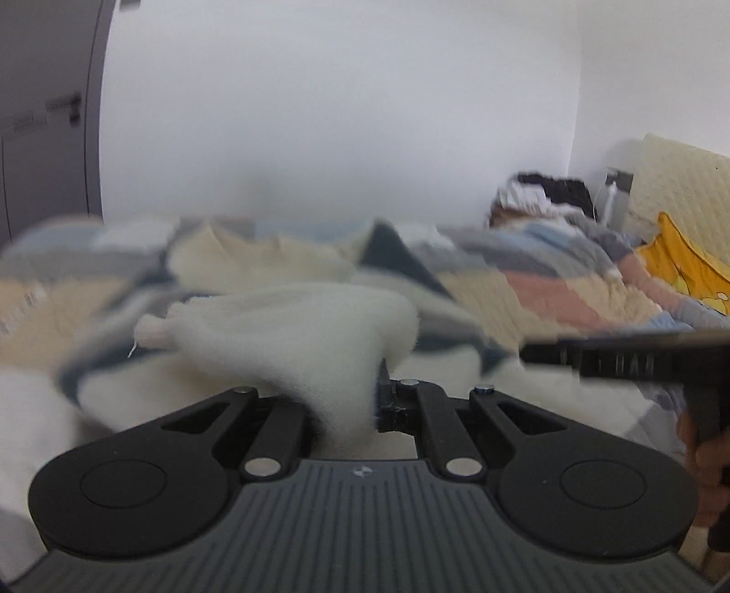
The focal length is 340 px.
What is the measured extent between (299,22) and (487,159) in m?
0.895

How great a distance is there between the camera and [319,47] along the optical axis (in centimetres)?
93.9

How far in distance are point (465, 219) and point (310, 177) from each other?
0.660 m

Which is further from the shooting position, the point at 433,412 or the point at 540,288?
the point at 540,288

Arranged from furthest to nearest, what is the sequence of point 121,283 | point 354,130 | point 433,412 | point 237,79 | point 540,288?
1. point 354,130
2. point 237,79
3. point 540,288
4. point 121,283
5. point 433,412

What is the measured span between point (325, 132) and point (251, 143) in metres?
0.253

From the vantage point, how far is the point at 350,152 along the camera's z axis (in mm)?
1137

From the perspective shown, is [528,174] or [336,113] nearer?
[336,113]

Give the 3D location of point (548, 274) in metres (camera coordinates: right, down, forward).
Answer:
(0.382, -0.026, 0.648)

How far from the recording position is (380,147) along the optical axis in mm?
1155

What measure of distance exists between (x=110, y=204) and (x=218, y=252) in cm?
94.7

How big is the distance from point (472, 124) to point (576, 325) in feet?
3.281

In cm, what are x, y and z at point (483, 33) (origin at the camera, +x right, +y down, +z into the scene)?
(46.1, -99.4, 101.7)

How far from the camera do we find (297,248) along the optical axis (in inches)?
19.08

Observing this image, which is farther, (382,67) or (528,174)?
(528,174)

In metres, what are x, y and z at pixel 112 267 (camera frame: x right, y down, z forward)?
(-0.415, -0.032, 0.450)

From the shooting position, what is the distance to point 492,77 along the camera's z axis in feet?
3.656

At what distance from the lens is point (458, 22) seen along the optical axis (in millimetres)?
980

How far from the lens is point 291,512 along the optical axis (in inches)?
1.88

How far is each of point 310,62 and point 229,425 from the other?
1.190 m

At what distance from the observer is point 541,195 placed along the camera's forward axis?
117.1 cm

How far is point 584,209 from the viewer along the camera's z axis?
3.893ft

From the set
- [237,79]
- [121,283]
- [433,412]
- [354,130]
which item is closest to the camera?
[433,412]
